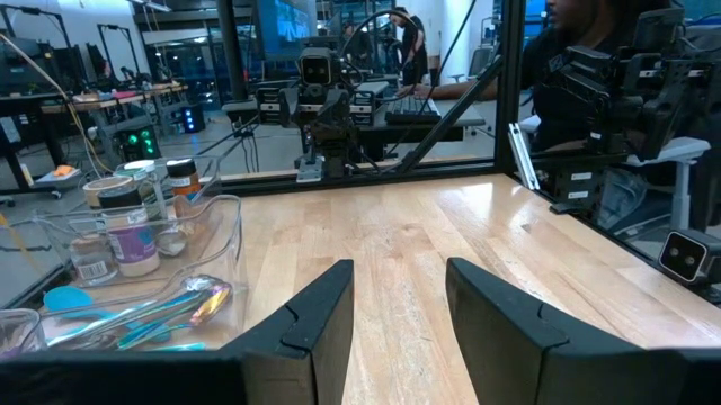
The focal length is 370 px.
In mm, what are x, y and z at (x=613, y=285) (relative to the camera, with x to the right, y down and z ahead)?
(275, 87, 397)

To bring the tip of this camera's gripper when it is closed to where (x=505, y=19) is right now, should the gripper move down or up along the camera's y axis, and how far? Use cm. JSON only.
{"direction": "up", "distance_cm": 37.0}

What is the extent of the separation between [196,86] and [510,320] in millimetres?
5278

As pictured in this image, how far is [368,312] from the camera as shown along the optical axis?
0.385m

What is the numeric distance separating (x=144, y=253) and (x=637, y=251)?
62.1cm

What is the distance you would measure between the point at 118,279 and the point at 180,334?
162 mm

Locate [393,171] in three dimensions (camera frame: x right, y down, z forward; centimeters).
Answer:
(6.4, -7.3, 77.4)

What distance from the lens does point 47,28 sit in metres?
3.804

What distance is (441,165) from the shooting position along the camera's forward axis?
808mm

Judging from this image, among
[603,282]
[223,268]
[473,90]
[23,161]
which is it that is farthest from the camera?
[23,161]

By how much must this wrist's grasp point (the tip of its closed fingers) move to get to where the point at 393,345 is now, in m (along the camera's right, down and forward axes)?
(0.018, 0.110, 0.227)

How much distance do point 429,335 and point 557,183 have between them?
600 millimetres

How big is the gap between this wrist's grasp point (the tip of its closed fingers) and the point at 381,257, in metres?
0.383

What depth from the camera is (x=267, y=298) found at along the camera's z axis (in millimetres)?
419

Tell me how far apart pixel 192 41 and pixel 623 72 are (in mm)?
4973

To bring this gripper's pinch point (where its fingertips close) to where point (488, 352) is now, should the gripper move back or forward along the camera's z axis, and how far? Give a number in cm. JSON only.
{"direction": "back", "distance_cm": 3.2}

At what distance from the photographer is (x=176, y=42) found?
4479 millimetres

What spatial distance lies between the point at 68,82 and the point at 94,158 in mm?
771

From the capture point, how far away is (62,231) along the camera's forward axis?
1.463ft

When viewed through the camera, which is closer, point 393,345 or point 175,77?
point 393,345

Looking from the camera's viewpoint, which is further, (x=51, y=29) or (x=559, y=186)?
(x=51, y=29)

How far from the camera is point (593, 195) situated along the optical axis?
2.636 feet

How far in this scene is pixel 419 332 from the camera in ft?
1.153

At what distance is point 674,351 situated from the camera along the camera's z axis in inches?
1.42

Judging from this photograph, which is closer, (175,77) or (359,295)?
(359,295)

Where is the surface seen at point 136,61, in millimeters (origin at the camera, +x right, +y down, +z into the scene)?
(-2868, -1836, 4572)

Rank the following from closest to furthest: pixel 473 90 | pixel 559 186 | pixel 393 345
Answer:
pixel 393 345, pixel 473 90, pixel 559 186
